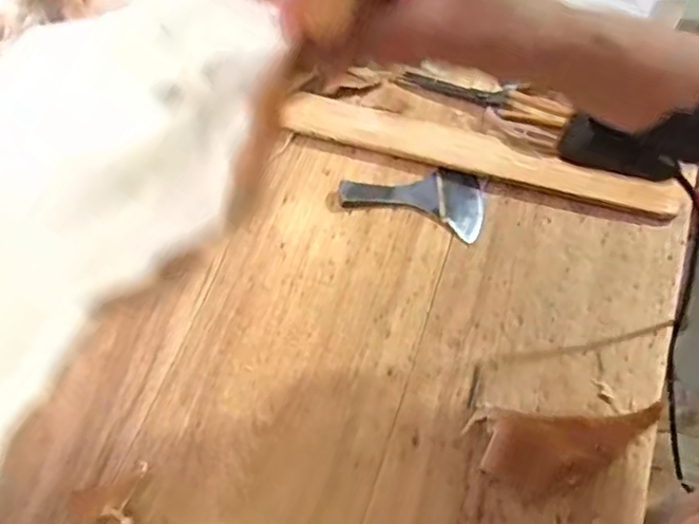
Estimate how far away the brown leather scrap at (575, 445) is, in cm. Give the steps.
Opposite edges: (464, 426), (658, 421)
Actual size ≈ 13.5 cm
Apparent size = √((658 - 464)² + (426 - 421)²) = 194 px
Focal length ≈ 620 px
Distance = focal length × actual size / apparent size = 620 × 13.5 / 194 = 43.1 cm
